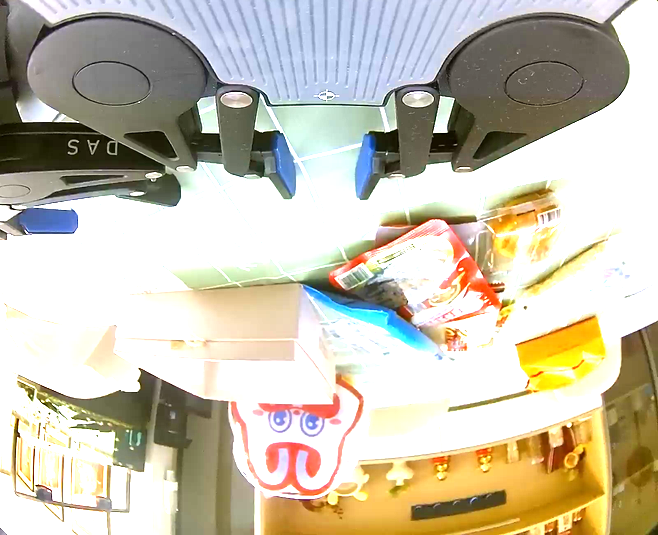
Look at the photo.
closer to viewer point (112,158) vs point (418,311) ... Point (112,158).
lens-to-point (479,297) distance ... 23cm.
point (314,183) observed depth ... 17cm.
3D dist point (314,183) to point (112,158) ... 11cm.
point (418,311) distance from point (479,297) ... 5cm.
